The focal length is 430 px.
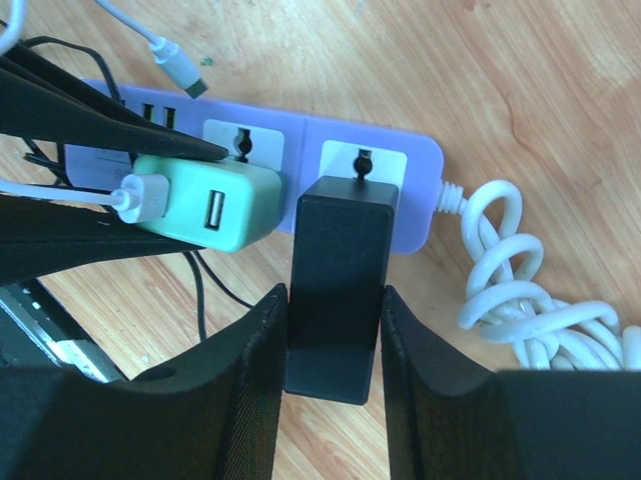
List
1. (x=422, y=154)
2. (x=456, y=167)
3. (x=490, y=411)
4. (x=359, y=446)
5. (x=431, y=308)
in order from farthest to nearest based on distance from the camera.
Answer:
1. (x=359, y=446)
2. (x=431, y=308)
3. (x=456, y=167)
4. (x=422, y=154)
5. (x=490, y=411)

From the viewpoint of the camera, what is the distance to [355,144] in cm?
16.7

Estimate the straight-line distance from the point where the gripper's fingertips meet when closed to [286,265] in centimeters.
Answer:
7.5

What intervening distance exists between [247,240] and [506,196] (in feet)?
0.368

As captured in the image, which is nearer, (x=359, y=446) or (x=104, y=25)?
(x=104, y=25)

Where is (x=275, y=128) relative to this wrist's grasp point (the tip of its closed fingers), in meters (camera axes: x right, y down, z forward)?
(-0.023, -0.063, 0.022)

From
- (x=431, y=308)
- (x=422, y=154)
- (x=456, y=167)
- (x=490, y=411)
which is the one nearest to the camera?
(x=490, y=411)

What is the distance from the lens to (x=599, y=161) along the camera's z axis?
179 millimetres

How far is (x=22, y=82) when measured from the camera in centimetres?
10.5

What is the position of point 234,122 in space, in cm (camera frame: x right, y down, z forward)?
(-3.4, -4.7, 17.3)

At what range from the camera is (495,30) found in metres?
0.174

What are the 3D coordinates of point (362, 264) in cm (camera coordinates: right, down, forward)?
(1.3, 0.7, 12.9)

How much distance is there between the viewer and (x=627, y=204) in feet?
0.596

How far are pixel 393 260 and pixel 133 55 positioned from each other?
0.511 feet

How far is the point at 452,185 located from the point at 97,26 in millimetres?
178

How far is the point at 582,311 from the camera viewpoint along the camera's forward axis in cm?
17.4

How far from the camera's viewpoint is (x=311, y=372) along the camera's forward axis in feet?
0.459

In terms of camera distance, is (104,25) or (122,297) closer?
(104,25)

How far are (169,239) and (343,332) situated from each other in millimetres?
64

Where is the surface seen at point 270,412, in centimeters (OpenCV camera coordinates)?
(-1.2, 4.3, 10.9)

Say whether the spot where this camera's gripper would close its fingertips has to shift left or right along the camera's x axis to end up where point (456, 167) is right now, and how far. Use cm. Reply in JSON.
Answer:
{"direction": "right", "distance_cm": 5.7}

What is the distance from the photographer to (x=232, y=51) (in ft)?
0.645

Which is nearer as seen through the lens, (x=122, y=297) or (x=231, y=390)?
(x=231, y=390)

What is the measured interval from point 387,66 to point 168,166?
0.105 metres

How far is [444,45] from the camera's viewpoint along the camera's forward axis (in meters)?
0.179

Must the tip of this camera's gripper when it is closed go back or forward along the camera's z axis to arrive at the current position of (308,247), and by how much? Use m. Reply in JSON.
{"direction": "back", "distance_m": 0.018}
